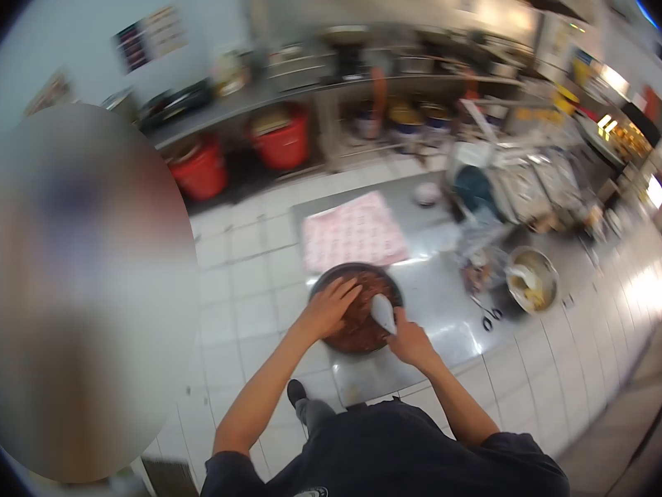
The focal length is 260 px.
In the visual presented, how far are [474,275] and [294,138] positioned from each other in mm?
1681

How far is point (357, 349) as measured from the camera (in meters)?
0.579

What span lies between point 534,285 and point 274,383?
832mm

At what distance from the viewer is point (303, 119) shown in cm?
172.3

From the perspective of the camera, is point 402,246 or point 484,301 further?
point 402,246

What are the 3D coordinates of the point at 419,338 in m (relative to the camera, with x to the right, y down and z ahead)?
(0.171, 0.175, 0.450)

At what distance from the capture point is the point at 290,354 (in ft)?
1.397

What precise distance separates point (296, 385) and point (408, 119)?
2330mm

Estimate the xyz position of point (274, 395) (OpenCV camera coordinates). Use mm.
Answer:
(-101, 257, 385)

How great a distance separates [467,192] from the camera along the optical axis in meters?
0.770

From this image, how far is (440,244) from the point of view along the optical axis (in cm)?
83.1

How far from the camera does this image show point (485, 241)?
2.199ft

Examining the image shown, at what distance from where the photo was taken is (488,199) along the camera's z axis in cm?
69.3

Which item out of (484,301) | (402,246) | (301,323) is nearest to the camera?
(301,323)

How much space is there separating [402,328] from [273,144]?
1.842 metres

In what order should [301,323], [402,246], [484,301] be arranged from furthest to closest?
1. [402,246]
2. [484,301]
3. [301,323]

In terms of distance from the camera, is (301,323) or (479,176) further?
(479,176)

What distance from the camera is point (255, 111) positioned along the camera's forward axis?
6.050 ft

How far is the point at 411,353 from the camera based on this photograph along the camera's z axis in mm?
424

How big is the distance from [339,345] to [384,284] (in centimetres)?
19.5

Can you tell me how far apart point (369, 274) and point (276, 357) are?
326 millimetres

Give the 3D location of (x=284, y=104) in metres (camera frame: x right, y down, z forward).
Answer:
(-0.354, -1.071, 1.650)
